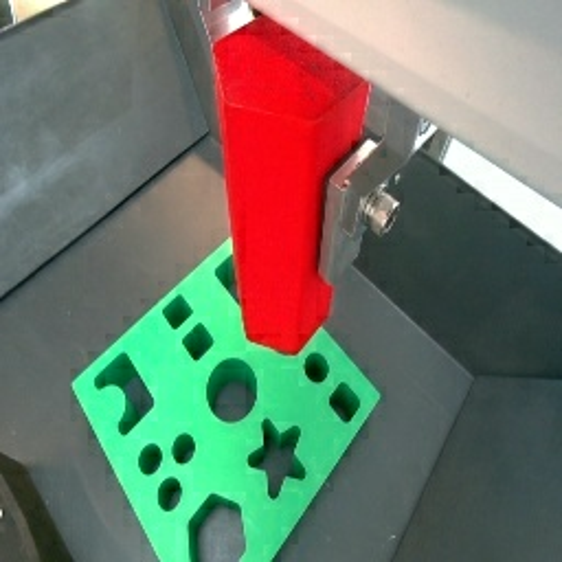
camera-to-point 244,396 distance:
39.9 centimetres
camera range to point 457,530:
31.7 centimetres
far object point 104,49 vs point 328,499:
Point 104,49
estimated 3D distance, point 244,396 to point 457,530:
23.4 centimetres
point 435,455 vs point 49,231 nearer:
Point 435,455
